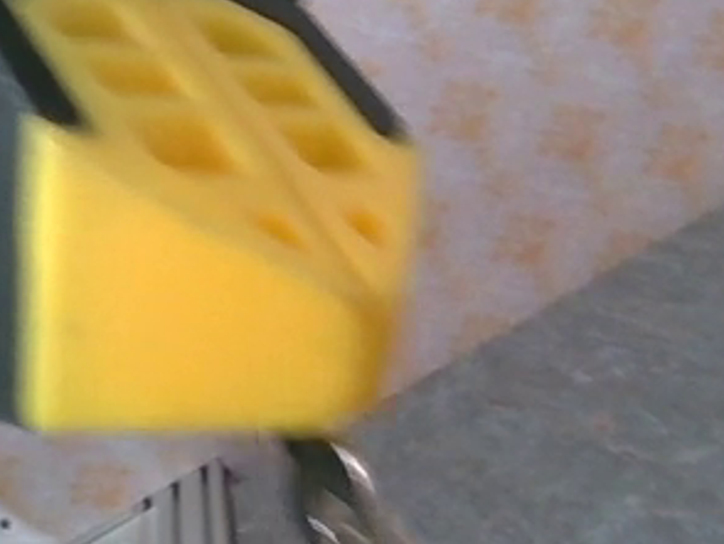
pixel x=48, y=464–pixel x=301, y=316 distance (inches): 31
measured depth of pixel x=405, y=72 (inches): 30
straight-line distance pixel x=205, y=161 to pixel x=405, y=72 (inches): 26
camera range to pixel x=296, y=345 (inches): 4
